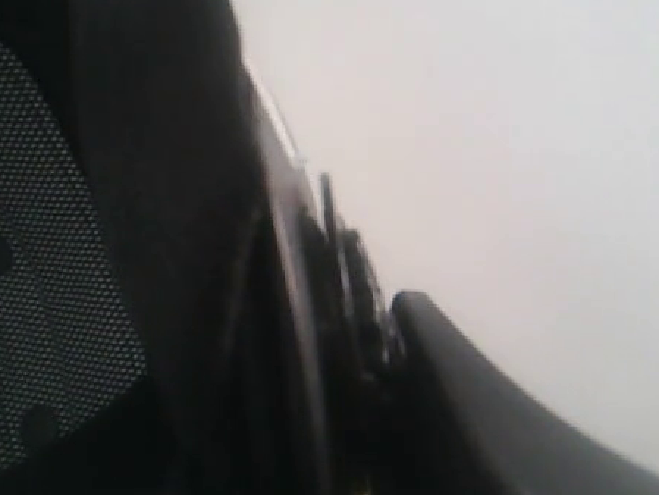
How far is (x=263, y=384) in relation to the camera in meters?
0.090

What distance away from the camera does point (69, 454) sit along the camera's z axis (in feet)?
0.229

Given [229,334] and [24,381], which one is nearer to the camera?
[229,334]

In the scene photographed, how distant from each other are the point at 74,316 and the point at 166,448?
95 millimetres

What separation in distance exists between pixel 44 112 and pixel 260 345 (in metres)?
0.093

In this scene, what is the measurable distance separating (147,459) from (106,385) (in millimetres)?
95

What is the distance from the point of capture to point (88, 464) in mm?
68

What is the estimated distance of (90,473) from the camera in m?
0.066

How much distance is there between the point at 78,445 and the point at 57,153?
0.324 feet

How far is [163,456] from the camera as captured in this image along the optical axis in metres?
0.070

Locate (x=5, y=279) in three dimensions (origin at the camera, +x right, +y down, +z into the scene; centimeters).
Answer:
(-7.1, 0.7, 15.9)

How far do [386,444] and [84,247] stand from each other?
8.5cm

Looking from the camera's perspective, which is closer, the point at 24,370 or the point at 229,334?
the point at 229,334

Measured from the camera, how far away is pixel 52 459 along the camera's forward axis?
0.069m

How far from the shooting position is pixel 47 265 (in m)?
0.158

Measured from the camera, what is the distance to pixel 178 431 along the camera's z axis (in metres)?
0.075

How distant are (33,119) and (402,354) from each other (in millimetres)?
100

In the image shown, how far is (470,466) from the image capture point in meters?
0.071

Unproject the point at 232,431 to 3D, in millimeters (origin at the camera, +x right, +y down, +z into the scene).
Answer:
(-12, 22, 88)

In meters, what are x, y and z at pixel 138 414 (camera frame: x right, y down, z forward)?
(-0.020, 0.018, 0.079)
